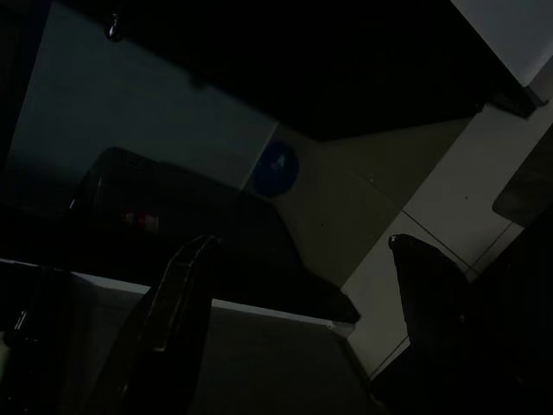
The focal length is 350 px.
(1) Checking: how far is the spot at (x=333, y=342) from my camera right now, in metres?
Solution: Approximately 1.00 metres.
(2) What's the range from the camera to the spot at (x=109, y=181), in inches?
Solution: Approximately 46 inches.
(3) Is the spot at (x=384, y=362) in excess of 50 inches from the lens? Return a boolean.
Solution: False
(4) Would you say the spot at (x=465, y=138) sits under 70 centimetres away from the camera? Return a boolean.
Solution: False
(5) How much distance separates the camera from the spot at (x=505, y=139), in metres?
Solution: Approximately 0.93 metres.
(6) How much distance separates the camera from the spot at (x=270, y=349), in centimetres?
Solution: Approximately 85 centimetres.
